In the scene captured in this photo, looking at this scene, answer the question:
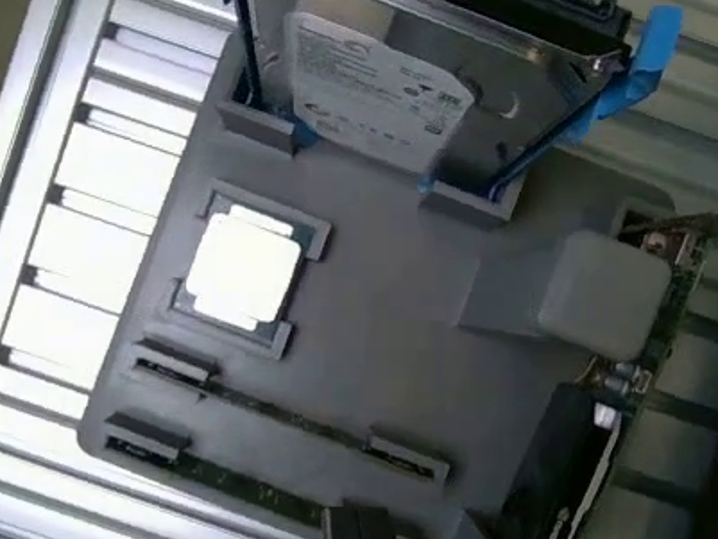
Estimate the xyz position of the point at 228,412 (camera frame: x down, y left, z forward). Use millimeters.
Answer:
(65, 60, 313)

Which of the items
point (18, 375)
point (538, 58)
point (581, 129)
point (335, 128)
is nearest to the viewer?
point (538, 58)

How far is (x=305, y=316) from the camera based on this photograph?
1.044 feet

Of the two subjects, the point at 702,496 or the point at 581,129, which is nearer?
the point at 581,129

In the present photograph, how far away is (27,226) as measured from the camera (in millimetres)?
320

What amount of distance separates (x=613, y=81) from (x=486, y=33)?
36 millimetres

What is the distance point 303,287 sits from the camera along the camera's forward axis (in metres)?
0.319

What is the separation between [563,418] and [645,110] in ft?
0.516

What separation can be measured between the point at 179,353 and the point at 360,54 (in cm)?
15.5

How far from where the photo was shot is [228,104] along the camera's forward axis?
283mm

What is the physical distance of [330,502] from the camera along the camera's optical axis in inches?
12.34

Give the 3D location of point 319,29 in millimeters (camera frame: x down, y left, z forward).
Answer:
(-69, 12, 209)

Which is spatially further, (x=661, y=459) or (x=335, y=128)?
(x=661, y=459)

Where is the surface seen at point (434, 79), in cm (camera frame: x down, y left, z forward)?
(-5.5, -2.1, 21.4)

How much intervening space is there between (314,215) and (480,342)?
0.311 ft

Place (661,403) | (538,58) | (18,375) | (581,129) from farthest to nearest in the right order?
(661,403), (18,375), (581,129), (538,58)

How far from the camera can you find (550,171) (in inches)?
13.05

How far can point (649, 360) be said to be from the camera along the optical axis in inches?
9.99

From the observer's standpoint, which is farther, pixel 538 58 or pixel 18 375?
pixel 18 375

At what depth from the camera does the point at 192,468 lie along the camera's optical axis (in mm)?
297

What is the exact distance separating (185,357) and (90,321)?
0.174 feet

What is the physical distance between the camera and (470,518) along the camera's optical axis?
30.9 cm

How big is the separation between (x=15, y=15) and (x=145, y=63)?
102.9cm
